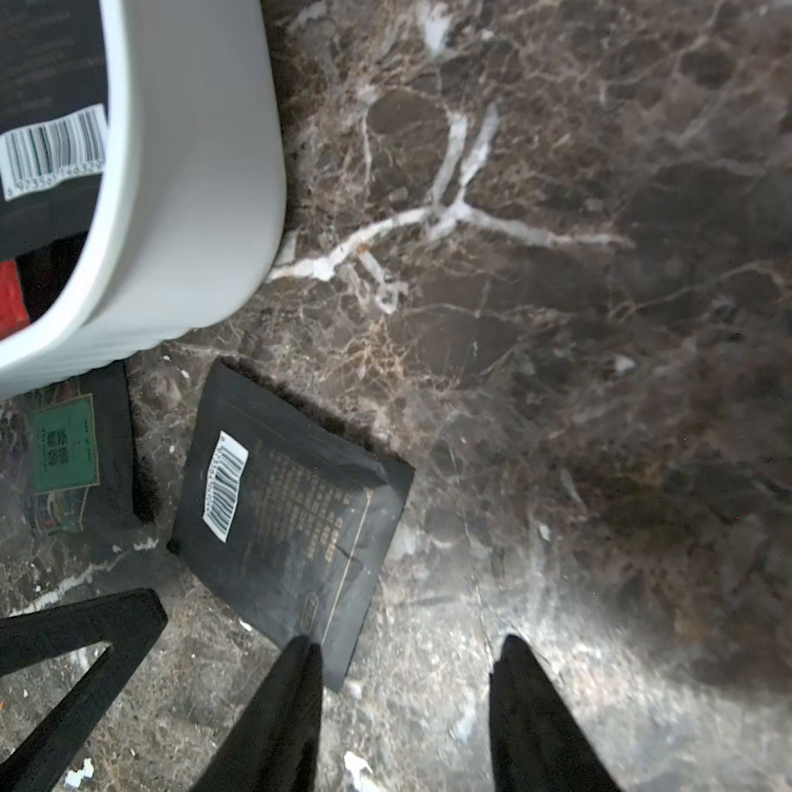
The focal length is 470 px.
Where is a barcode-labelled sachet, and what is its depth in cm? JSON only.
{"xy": [54, 151], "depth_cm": 12.7}
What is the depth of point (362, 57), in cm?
14.1
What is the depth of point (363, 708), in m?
0.151
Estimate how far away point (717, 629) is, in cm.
10.5
